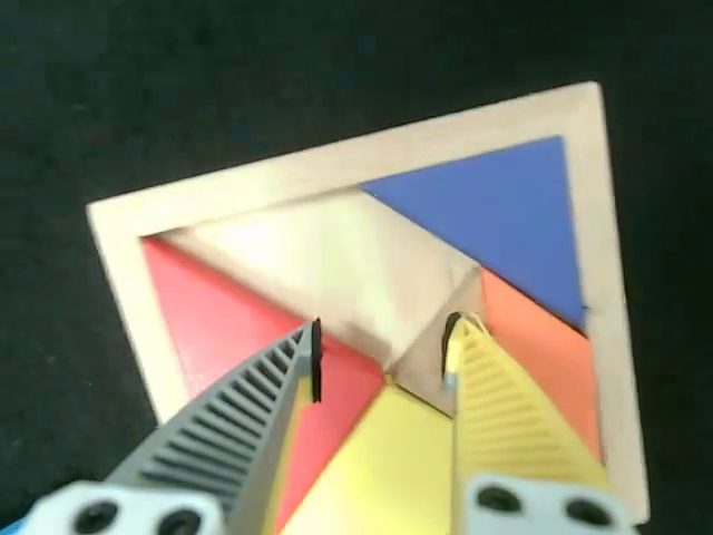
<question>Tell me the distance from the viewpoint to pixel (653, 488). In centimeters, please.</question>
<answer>~13.8 cm</answer>
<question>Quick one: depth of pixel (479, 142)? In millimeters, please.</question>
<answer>~114 mm</answer>
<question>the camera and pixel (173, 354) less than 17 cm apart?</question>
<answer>yes</answer>
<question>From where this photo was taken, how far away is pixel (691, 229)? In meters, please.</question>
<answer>~0.121 m</answer>
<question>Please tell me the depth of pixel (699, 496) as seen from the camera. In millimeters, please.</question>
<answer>~140 mm</answer>
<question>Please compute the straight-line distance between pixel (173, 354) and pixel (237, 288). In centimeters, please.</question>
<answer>~2.3 cm</answer>
